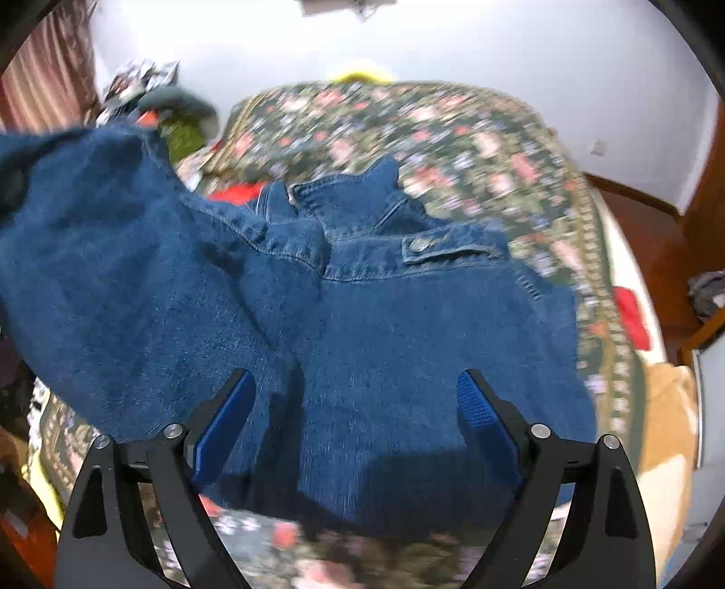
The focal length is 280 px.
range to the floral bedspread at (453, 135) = 0.353 m
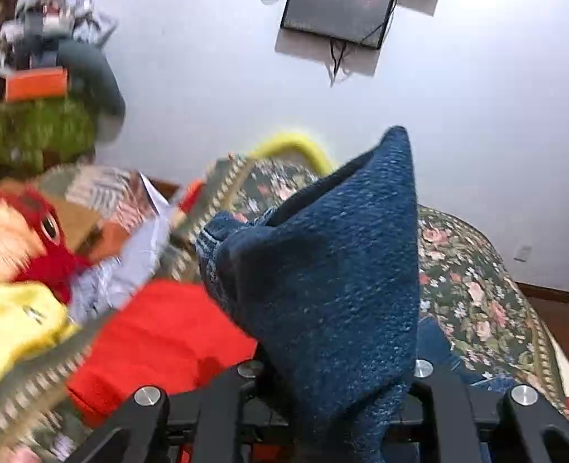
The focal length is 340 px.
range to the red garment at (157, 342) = 0.327 m
